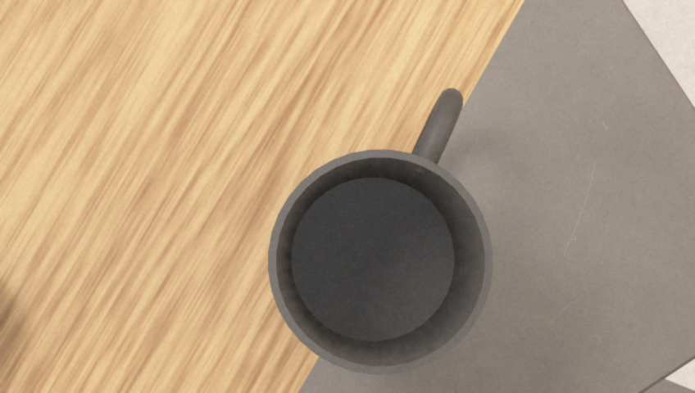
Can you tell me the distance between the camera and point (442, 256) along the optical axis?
471 mm

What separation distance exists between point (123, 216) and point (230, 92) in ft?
0.26

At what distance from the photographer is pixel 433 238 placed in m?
0.47

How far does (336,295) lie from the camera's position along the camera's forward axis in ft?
1.54

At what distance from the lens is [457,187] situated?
1.213 ft

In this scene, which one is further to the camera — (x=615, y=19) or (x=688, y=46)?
(x=688, y=46)

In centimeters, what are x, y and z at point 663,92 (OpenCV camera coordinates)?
(15.0, -4.9, 48.0)

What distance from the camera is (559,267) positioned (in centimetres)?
47.5

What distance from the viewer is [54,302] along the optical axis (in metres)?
0.47

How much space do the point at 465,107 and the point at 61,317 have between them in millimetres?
215

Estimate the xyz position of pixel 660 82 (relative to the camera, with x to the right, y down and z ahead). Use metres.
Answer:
(0.149, -0.054, 0.480)

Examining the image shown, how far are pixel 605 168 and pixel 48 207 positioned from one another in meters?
0.26

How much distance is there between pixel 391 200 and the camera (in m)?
0.47

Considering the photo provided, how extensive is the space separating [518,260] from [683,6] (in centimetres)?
105.9

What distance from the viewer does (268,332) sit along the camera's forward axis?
47.3 centimetres

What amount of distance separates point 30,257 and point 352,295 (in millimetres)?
153

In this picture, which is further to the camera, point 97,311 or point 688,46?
point 688,46

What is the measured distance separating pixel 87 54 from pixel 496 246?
8.45 inches

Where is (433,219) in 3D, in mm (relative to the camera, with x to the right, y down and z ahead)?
(40, 11, 472)

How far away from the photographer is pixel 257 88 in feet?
1.57
